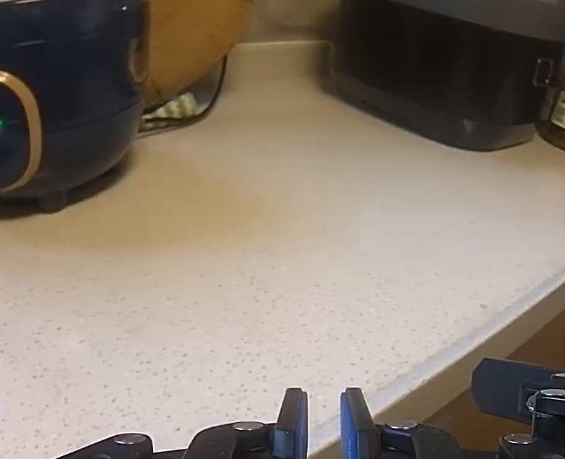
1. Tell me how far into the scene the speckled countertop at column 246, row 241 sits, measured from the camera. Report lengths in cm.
43.7
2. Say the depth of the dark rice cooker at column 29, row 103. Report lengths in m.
0.361
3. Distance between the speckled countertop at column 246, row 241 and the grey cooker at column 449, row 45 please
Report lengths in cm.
40.2
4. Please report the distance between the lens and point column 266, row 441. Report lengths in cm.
10.3
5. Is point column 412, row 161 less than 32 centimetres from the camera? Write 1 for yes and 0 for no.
0
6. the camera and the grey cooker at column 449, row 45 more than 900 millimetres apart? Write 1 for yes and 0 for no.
0
